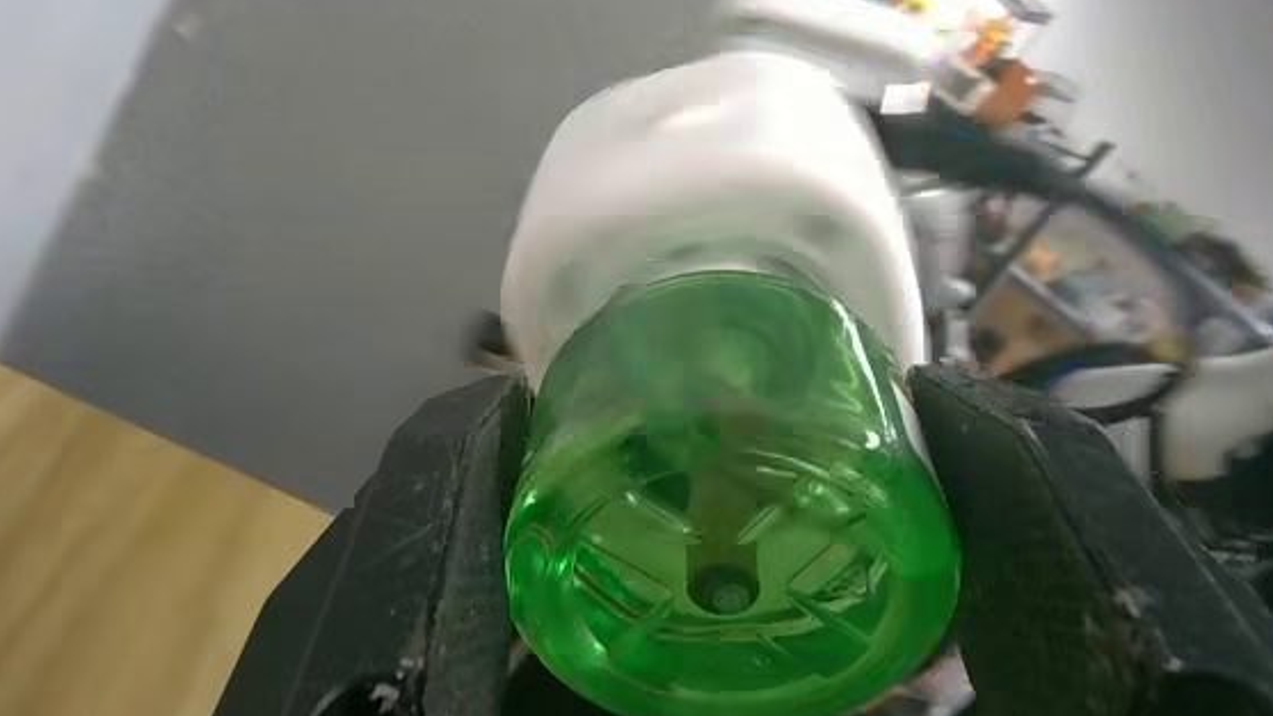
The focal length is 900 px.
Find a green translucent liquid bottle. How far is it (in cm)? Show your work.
Location: (730, 541)
Opposite edges: (515, 502), (942, 502)
Apparent size = 942 − 515 = 427 px
Actual size ≈ 3.9 cm
Depth = focal length × actual size / apparent size = 900 × 3.9 / 427 = 8.2 cm
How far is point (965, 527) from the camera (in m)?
0.08
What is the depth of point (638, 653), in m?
0.09
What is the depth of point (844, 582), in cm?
8.3
